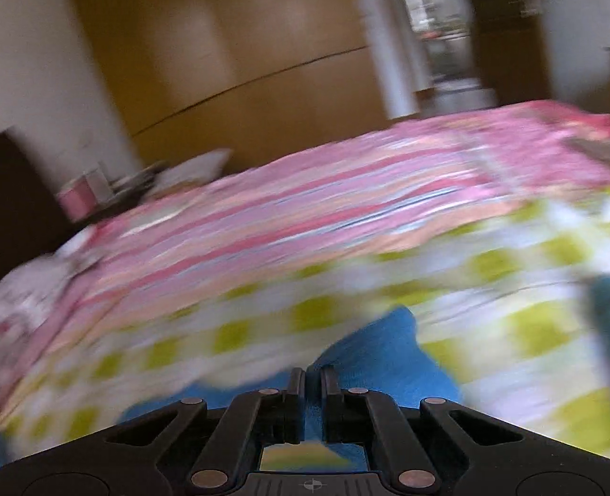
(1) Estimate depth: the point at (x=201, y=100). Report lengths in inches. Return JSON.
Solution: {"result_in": 80}
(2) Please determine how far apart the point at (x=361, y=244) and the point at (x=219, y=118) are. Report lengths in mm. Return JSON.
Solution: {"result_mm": 1878}
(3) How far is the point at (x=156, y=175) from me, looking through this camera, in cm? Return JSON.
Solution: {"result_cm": 165}
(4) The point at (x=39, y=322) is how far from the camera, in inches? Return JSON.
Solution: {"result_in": 26}
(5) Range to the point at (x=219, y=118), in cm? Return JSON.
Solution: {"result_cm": 210}
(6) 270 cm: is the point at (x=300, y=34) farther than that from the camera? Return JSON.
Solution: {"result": false}
